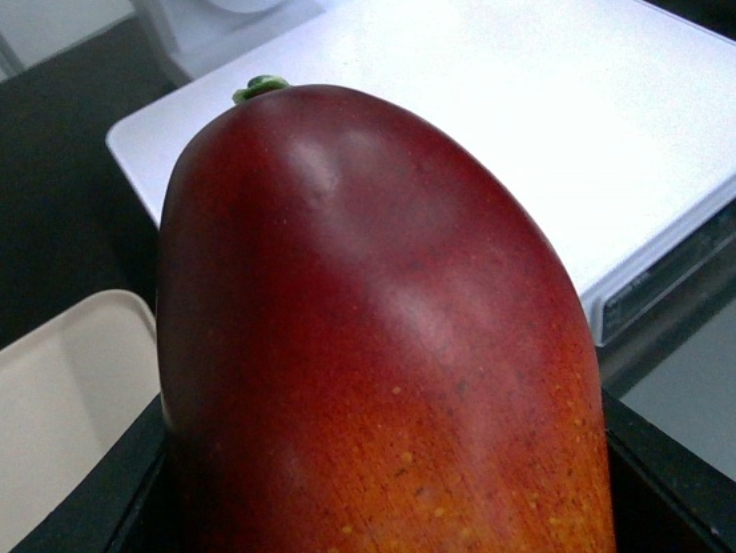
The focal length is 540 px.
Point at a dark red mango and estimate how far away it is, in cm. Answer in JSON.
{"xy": [379, 365], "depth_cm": 6.1}
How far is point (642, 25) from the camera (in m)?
0.35
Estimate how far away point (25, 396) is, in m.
0.36
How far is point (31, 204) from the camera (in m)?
0.47
